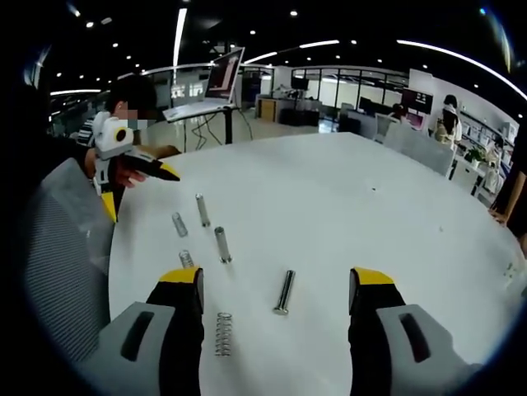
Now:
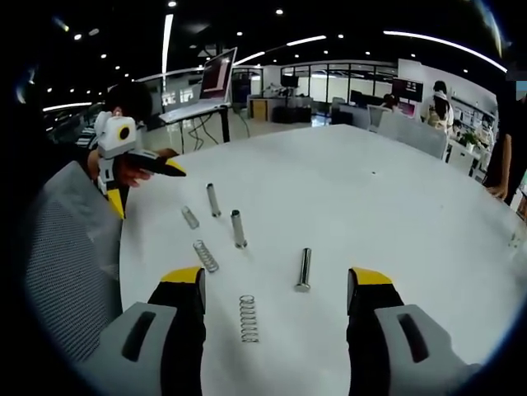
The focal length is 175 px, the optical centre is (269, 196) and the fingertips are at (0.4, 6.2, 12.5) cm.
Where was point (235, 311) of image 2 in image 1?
[213, 326]
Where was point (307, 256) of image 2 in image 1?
[290, 279]
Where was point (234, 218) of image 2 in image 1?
[218, 235]
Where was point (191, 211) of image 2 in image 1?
[181, 218]
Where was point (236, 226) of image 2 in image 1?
[220, 242]
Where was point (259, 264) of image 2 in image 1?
[242, 281]
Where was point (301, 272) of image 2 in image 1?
[281, 296]
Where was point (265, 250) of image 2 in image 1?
[250, 264]
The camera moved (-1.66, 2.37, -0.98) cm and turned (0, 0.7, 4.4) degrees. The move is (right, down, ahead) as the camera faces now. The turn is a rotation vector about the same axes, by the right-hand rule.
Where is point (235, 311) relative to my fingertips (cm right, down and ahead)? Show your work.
Same point in image 1: (213, 326)
Lens distortion: too large to triangulate
Depth ~ 15.4 cm
Right of the camera ~ -3.6 cm
Down from the camera ~ 12.2 cm
Offset = (right, down, depth) - fingertips = (-3.6, 12.2, 15.4) - (0.4, 6.2, 12.5) = (-4.0, 6.0, 2.9) cm
Is that point where the fingertips would close? no
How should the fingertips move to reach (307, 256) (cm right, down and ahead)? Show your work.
Same point in image 1: (290, 279)
Lens distortion: too large to triangulate
Depth ~ 20.8 cm
Right of the camera ~ 4.8 cm
Down from the camera ~ 7.6 cm
Offset = (right, down, depth) - fingertips = (4.8, 7.6, 20.8) - (0.4, 6.2, 12.5) = (4.4, 1.4, 8.3) cm
Is that point where the fingertips would close? no
